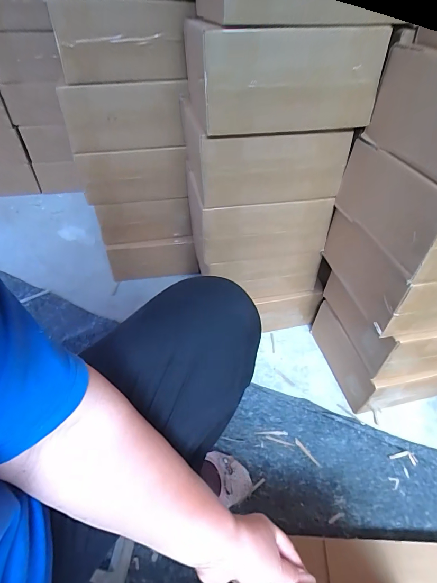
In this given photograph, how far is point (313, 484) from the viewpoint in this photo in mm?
631

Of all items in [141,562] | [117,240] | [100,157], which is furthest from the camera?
[117,240]

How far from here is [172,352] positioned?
1.132ft

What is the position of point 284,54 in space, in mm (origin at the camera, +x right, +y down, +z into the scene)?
(85, -306, 431)

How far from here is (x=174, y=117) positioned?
667mm

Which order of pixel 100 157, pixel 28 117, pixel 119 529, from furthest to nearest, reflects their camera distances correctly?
pixel 28 117, pixel 100 157, pixel 119 529

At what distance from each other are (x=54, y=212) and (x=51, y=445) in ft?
3.716

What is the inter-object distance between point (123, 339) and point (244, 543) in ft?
0.779

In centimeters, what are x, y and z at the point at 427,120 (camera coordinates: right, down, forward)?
(27.4, -22.3, 43.8)

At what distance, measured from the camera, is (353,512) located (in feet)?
1.971

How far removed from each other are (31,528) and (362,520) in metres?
0.572

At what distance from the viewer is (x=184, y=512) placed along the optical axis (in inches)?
11.50

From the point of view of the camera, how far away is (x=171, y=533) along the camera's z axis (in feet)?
0.958

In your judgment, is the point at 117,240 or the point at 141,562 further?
the point at 117,240

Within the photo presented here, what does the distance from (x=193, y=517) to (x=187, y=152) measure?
665mm

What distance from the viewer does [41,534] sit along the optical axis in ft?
0.847

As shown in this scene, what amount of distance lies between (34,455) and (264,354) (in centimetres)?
63.5

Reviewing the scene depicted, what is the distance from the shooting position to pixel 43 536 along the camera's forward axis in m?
0.259

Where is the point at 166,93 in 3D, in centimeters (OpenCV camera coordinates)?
(-9.9, -37.4, 63.4)

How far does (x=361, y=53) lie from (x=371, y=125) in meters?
0.103

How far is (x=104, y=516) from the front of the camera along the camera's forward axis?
0.270 metres

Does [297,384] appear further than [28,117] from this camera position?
No
